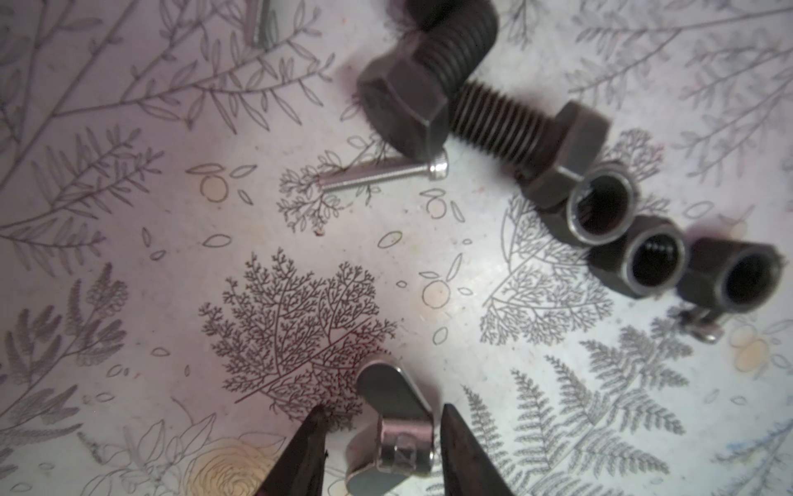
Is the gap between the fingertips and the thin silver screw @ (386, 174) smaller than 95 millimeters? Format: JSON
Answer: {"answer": true}
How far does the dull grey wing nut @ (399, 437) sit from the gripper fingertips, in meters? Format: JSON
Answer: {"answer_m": 0.010}
